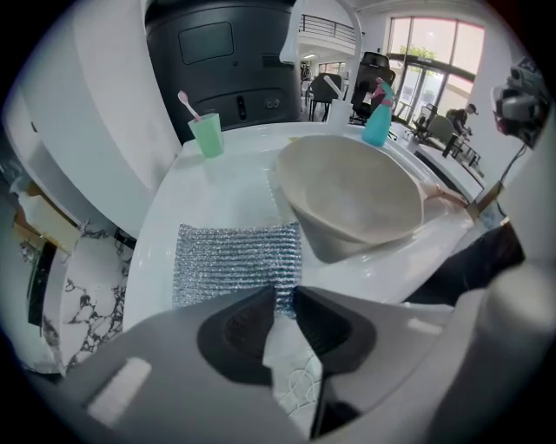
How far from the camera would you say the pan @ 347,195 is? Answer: 12.4 in
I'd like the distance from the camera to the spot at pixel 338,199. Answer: 12.1 in
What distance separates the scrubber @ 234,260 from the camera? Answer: 4.8 in
